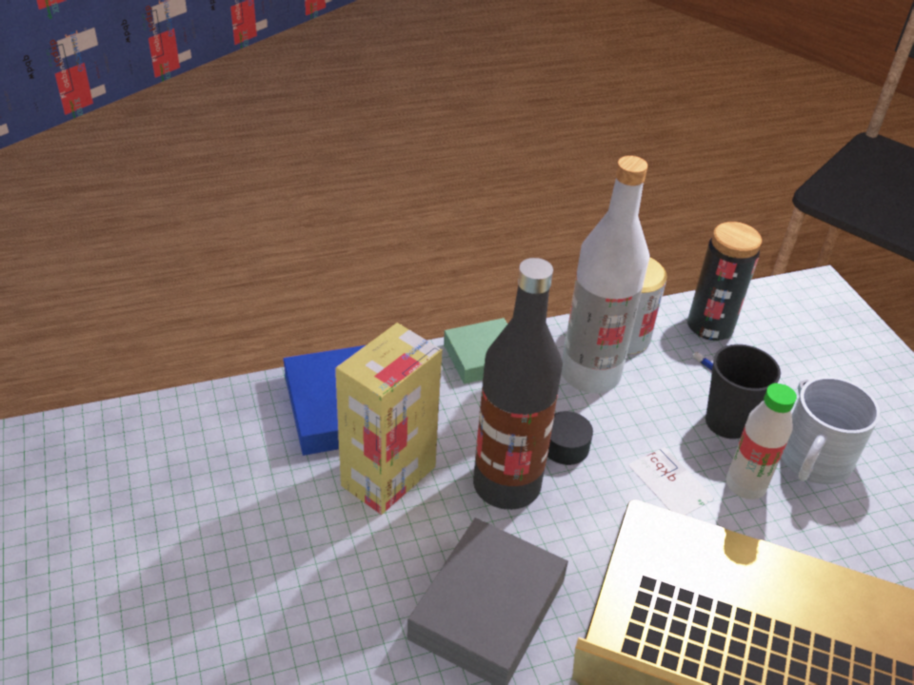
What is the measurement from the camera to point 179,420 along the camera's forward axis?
3.692 feet

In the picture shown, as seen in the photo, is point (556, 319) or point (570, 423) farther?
point (556, 319)

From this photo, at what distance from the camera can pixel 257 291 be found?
259.0cm

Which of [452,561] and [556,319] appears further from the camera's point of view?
[556,319]

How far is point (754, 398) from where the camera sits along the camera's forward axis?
1088mm

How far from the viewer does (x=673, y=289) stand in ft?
8.810

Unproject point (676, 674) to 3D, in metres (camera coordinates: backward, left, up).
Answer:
(-0.708, -0.158, -0.239)

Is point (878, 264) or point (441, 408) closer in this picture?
point (441, 408)

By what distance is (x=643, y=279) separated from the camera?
1.095 meters

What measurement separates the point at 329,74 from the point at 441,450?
2.625 metres

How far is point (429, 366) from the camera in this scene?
968 millimetres

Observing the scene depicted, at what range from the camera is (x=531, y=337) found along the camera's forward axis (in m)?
0.913

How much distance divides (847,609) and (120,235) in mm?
2275

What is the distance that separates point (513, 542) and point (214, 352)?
1585mm

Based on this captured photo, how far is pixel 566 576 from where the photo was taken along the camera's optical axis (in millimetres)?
999

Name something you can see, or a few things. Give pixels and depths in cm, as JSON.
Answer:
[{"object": "box", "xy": [387, 416], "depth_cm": 94.7}, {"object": "card", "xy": [671, 481], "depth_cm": 109.5}]

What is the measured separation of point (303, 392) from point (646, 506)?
0.403m

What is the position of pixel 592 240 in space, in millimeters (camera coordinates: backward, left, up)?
(-1075, -148, 112)
